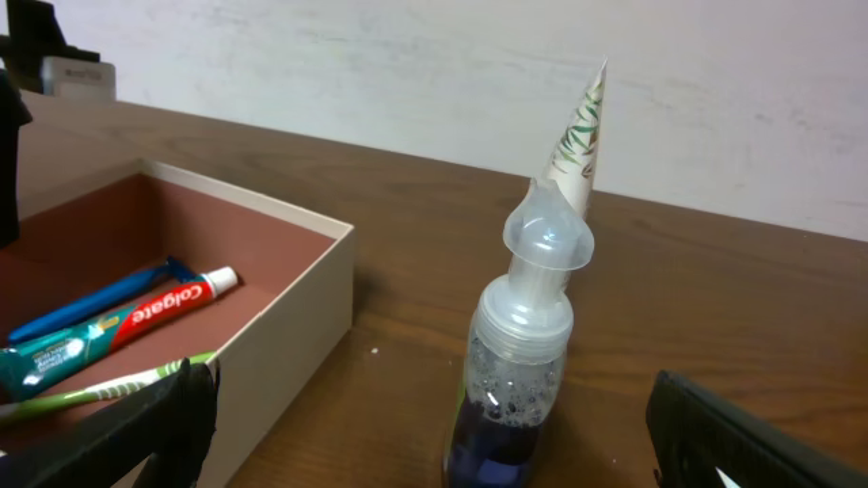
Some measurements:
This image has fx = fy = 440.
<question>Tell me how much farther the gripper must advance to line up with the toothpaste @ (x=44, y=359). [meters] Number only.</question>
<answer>0.139</answer>
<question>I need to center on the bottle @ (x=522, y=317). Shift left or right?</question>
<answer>right</answer>
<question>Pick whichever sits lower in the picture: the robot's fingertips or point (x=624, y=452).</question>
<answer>point (x=624, y=452)</answer>
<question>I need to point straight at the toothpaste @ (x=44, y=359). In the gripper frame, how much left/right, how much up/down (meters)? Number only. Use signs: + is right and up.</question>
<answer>(-0.236, -0.105)</answer>
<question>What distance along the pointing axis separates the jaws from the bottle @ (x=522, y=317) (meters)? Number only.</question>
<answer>0.071</answer>
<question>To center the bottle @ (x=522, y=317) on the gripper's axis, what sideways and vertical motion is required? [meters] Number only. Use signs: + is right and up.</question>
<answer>(0.035, -0.026)</answer>
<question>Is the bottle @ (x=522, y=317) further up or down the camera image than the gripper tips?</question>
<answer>up</answer>
